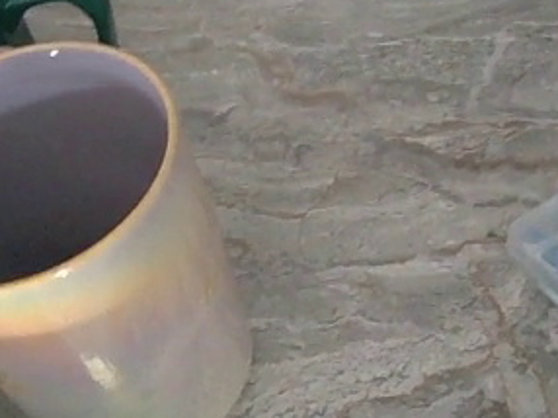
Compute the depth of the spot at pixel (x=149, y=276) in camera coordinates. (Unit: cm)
Roughly 18.7cm.
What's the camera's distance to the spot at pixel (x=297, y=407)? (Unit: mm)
Roughly 264mm.
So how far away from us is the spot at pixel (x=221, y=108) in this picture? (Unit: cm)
Roughly 36.4cm.
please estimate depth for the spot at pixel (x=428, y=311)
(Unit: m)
Roughly 0.281m.
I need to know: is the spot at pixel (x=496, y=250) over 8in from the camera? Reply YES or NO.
YES.
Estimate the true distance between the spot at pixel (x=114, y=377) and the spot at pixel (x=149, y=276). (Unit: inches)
Roughly 1.4in.
